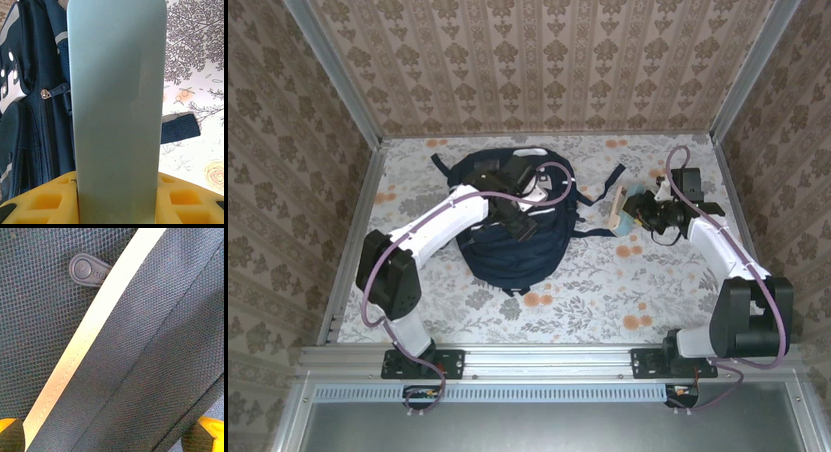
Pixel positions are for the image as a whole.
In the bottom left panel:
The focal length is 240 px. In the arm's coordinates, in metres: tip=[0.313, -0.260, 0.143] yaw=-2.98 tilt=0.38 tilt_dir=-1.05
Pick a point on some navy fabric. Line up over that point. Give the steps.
Navy fabric: at (158, 346)
Spot straight below the gripper: (107, 412)
Gap right in the picture ≈ 0.023 m
Gap up in the picture ≈ 0.030 m
Picture right, in the arm's axes = (cos(yaw), sin(yaw)) = (cos(-2.98), sin(-2.98)) = (-0.987, -0.161)
Picture up, in the arm's axes = (-sin(yaw), cos(yaw)) = (0.161, -0.987)
Move = gap right × picture right + gap up × picture up = 0.023 × (-0.987, -0.161) + 0.030 × (0.161, -0.987) = (-0.018, -0.033) m
New position = tip + move = (0.313, -0.260) + (-0.018, -0.033) = (0.295, -0.293) m
Distance to move = √((-0.018)² + (-0.033)²) = 0.038 m
Lined up already (within 0.02 m)? 0.038 ≥ 0.02, so no
